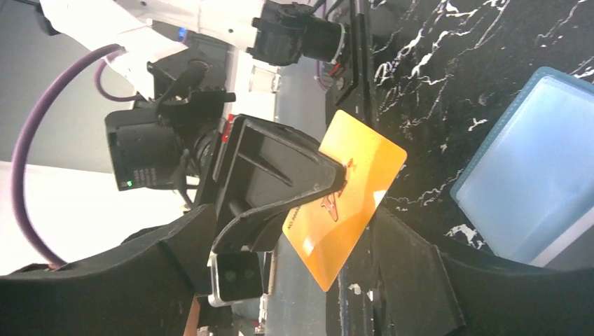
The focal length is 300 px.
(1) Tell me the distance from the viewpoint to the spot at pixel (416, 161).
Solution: Roughly 28.8 cm.
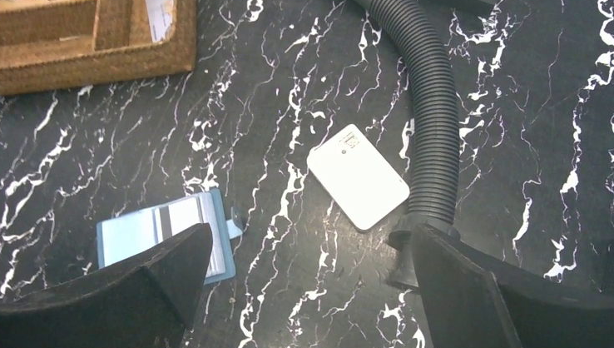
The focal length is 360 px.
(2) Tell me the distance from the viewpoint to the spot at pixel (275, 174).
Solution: Roughly 42.5 cm.
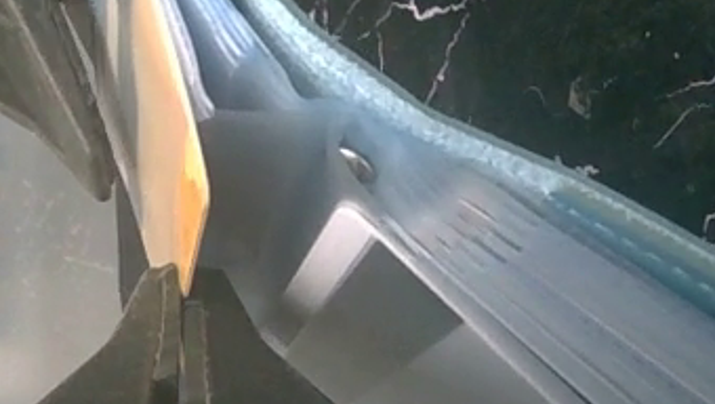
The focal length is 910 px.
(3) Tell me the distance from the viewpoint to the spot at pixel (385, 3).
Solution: Roughly 27.8 cm.
